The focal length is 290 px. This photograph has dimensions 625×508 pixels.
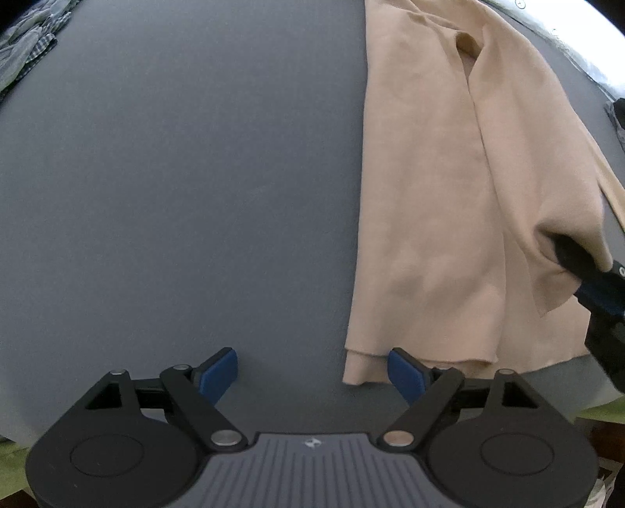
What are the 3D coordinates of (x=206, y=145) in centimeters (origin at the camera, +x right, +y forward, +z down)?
(-6.5, 16.1, -8.8)

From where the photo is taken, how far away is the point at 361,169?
16.6cm

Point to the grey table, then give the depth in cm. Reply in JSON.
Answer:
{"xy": [175, 176], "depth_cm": 15.7}

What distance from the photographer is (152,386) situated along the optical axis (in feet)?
0.275

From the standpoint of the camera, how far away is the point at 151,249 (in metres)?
0.149

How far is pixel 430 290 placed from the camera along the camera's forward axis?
0.147 m

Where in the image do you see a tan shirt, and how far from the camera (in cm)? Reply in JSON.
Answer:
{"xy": [429, 187], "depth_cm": 15.2}

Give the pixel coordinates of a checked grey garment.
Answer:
(27, 58)

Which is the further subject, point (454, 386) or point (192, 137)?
point (192, 137)

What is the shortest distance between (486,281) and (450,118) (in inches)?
4.41

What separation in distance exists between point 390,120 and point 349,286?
4.15 inches

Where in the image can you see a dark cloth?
(619, 117)

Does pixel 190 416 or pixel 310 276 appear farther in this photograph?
pixel 310 276

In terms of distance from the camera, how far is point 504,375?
8.2 cm

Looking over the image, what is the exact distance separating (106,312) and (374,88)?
0.715ft

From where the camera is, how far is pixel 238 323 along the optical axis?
14.8 centimetres

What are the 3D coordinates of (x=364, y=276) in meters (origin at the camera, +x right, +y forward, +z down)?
(0.026, 0.143, -0.005)

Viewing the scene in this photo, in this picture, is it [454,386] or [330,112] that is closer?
[454,386]

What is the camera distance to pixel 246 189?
0.158m

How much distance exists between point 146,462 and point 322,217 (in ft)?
0.465

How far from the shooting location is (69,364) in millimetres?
134
